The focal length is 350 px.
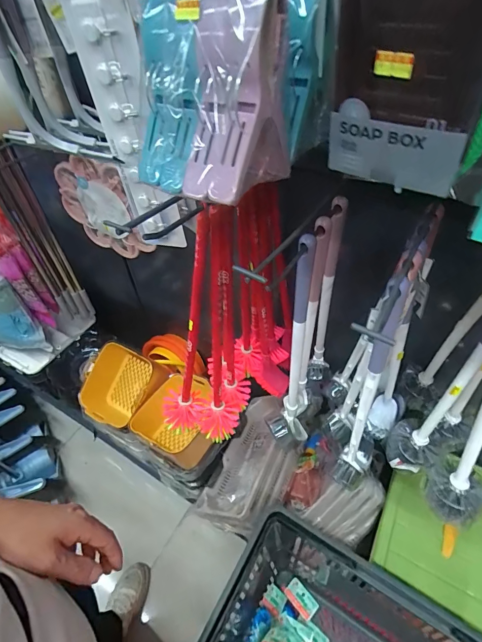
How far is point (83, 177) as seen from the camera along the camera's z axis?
32.38 inches

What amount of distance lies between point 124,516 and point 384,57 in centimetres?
162.5

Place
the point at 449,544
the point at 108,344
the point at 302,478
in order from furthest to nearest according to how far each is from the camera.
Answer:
the point at 108,344 → the point at 302,478 → the point at 449,544

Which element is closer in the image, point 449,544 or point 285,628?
point 285,628

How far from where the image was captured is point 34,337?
4.128ft

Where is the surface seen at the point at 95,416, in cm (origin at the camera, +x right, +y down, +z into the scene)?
(-44.4, 29.1, 109.0)

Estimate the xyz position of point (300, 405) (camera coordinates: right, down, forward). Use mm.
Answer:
(135, 191, 796)

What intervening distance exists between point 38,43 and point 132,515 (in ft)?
4.93

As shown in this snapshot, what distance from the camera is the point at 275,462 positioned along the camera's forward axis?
94.0cm

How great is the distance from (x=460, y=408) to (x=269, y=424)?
14.68 inches

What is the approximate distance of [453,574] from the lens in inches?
29.70

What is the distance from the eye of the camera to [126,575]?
3.853ft

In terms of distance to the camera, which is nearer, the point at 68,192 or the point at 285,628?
the point at 285,628

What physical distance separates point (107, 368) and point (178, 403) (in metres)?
0.57

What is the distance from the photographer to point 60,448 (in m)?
1.54

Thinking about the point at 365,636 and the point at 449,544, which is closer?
the point at 365,636

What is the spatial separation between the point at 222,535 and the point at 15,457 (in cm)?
83.8

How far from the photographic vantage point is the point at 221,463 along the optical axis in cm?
109.2

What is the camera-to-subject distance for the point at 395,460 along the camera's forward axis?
66.7 centimetres

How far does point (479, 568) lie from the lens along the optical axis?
2.487 ft

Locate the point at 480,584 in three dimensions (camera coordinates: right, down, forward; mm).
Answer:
(496, 544, 736)

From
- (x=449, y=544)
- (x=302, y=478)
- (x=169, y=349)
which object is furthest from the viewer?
(x=169, y=349)

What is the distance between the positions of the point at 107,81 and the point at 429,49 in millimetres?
399
